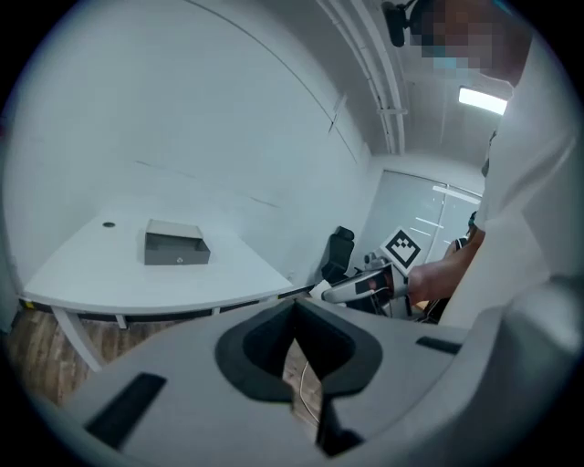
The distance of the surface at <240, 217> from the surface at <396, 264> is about 925 millimeters.
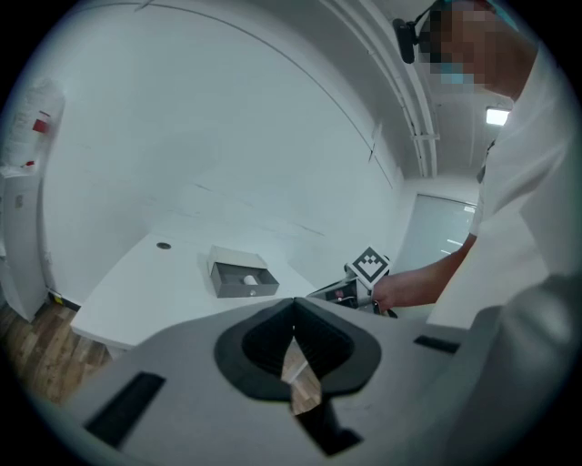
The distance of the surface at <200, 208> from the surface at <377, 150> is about 1925 millimeters.
